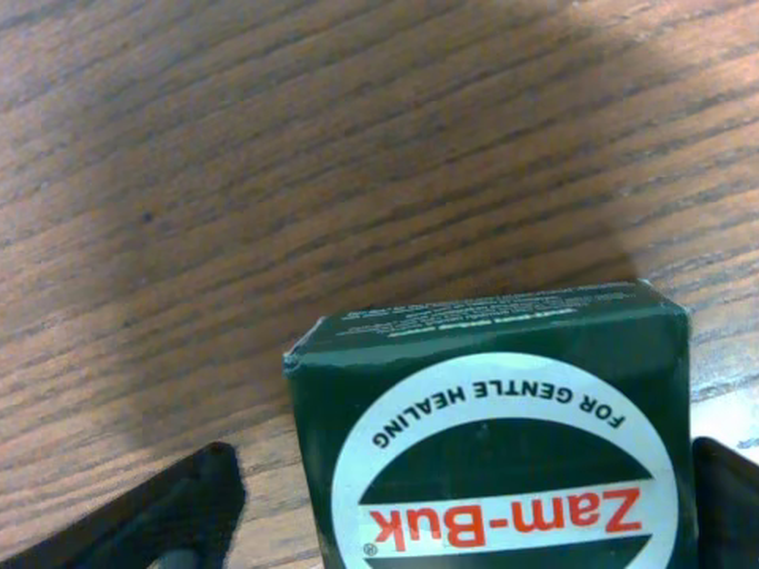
Question: Give the horizontal offset in the image from the fingertips to the dark green Zam-Buk box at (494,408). Tell me briefly.
Answer: 0.7 cm to the right, approximately.

